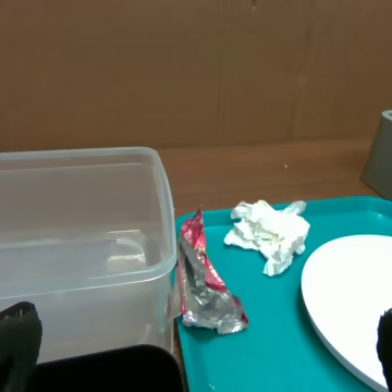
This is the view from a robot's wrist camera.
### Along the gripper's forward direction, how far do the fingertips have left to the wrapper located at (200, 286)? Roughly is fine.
~7 inches.

